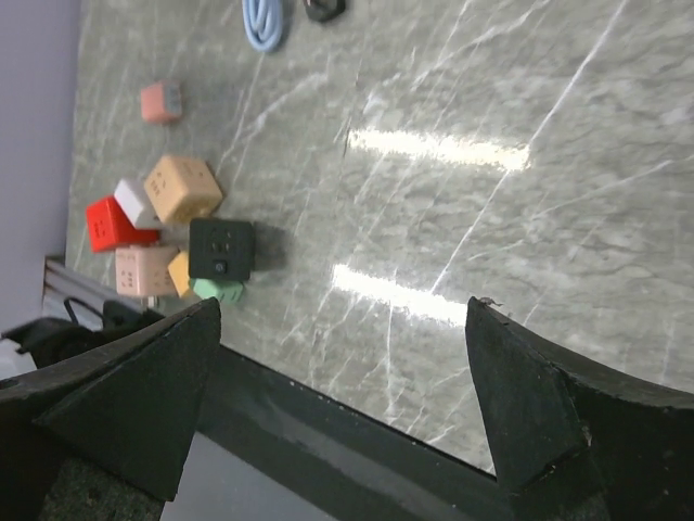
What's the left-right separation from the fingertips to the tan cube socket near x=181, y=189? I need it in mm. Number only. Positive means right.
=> -179
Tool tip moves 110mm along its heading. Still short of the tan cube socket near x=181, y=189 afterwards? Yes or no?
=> yes
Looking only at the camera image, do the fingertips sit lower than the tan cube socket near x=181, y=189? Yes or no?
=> yes
